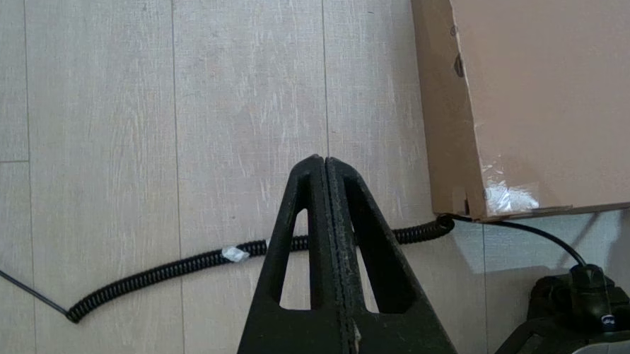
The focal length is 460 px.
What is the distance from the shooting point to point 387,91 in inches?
24.55

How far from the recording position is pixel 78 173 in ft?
1.931

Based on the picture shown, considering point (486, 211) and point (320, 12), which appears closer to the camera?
point (486, 211)

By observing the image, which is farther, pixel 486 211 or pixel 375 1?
pixel 375 1

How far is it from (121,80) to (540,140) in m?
0.517

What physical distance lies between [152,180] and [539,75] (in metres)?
0.475

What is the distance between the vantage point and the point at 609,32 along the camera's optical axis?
1.671 ft

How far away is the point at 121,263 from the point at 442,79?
46.2 cm

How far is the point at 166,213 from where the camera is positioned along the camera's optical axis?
0.590 meters

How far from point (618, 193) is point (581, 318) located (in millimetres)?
136

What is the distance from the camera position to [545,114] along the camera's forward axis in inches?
19.44

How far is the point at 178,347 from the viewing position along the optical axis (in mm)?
572

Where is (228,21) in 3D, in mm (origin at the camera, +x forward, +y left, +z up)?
(620, 119, 210)

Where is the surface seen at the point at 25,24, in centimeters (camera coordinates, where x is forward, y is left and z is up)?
(60.0, 39.4, 20.8)

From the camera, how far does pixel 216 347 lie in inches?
22.67

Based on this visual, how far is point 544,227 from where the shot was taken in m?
0.617
